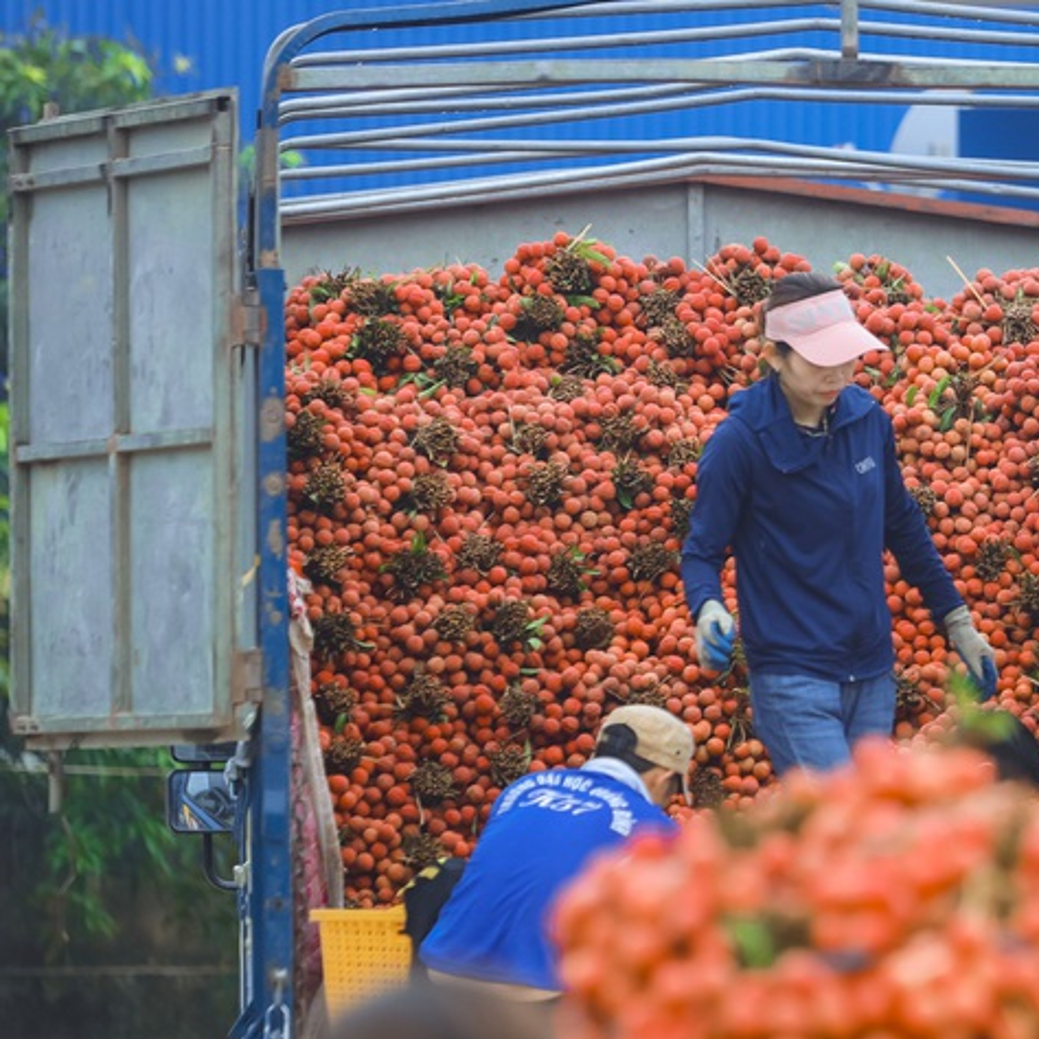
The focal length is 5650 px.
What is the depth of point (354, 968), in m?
14.336
